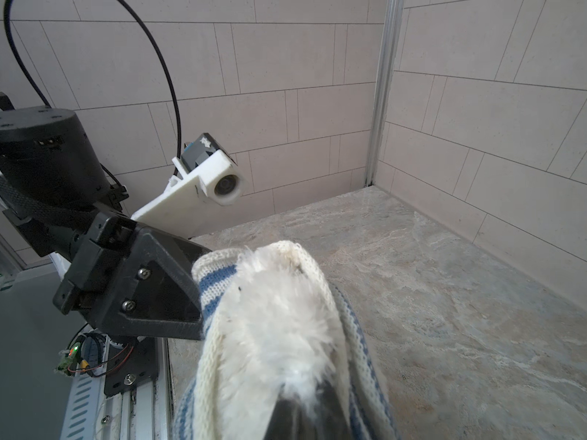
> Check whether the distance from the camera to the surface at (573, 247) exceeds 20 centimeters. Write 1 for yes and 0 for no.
1
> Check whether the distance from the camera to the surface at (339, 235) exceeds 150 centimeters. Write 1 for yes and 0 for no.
0
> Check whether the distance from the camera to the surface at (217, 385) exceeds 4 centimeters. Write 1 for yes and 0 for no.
1
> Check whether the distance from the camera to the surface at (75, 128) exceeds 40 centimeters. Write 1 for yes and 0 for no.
0
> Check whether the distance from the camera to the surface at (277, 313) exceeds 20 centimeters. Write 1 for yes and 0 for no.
0
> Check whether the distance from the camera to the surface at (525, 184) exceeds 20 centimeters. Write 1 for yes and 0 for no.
1
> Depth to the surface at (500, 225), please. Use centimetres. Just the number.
56.9
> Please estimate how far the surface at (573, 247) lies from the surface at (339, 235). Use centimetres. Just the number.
46.5
